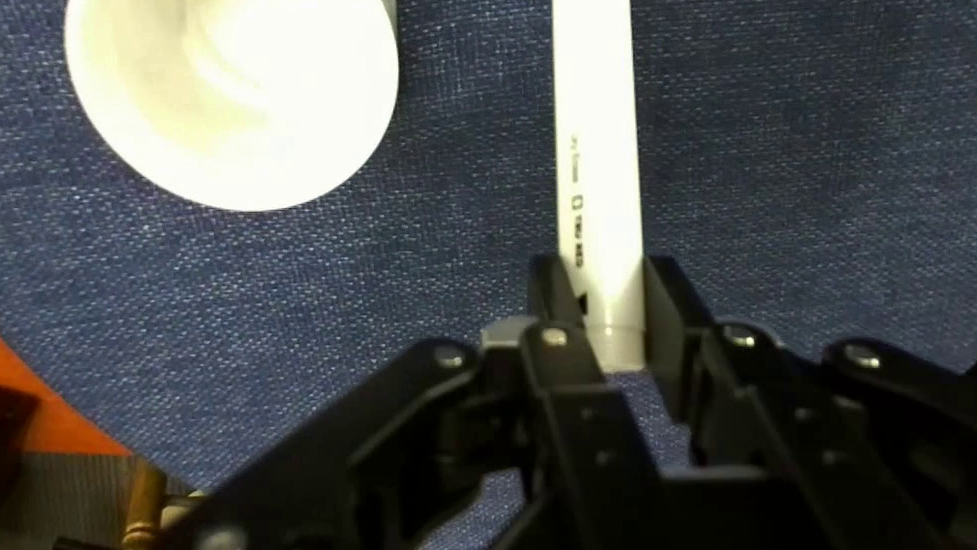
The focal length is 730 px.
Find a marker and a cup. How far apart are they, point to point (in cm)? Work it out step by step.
Marker: pixel (595, 93), depth ≈ 17.6 cm
Cup: pixel (231, 45), depth ≈ 29.4 cm
Difference across the image ≈ 13.2 cm
Depth difference = 29.4 - 17.6 = 11.8 cm
Total distance = sqrt(difference across the image^2 + depth difference^2) = sqrt(13.2^2 + 11.8^2) = 17.7 cm
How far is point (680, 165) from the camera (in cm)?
35.7
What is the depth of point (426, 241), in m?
0.366
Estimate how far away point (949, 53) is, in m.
0.340
